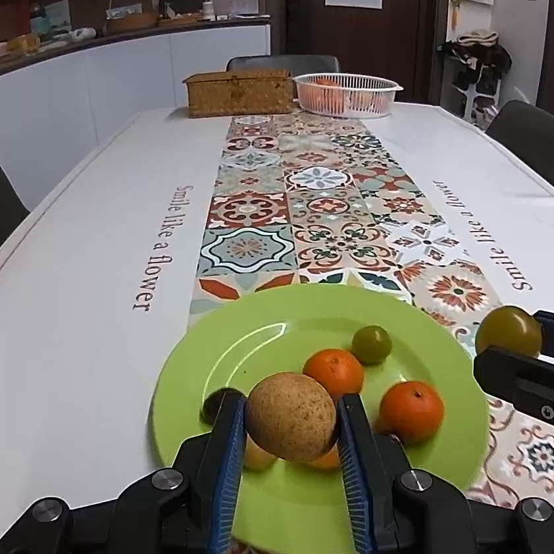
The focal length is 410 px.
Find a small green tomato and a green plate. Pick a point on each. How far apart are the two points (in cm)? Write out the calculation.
Small green tomato: pixel (372, 345), depth ≈ 27.9 cm
Green plate: pixel (243, 349), depth ≈ 29.5 cm
Difference in the image plane ≈ 9.2 cm
Depth difference = 29.5 - 27.9 = 1.6 cm
Total distance = sqrt(difference in the image plane^2 + depth difference^2) = sqrt(9.2^2 + 1.6^2) = 9.3 cm
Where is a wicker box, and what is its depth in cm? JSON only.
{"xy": [240, 95], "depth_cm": 85.3}
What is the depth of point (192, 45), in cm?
152.6
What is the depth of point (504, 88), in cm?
172.2
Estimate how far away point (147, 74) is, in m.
1.579
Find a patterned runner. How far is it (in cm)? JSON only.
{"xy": [322, 204], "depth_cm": 49.9}
